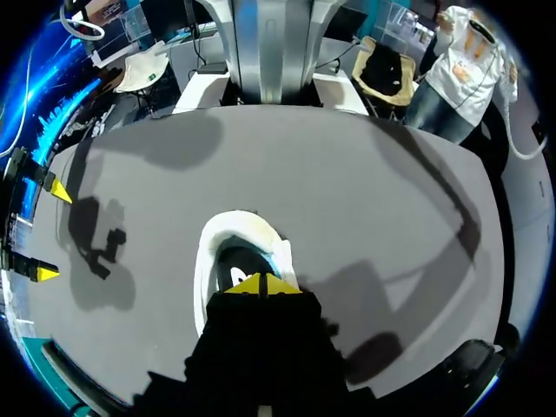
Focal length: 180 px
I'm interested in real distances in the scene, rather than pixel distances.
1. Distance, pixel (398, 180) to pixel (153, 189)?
403 millimeters.
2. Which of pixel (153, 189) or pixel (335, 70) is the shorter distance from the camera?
Pixel (153, 189).
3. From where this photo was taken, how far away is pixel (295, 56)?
443 millimeters.
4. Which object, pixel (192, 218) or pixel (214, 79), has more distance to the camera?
Pixel (214, 79).
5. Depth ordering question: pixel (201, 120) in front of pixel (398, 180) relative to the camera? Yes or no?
No.
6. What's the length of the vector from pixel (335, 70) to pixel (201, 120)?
873 millimeters.
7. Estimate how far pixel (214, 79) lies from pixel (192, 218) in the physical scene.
805 millimeters.
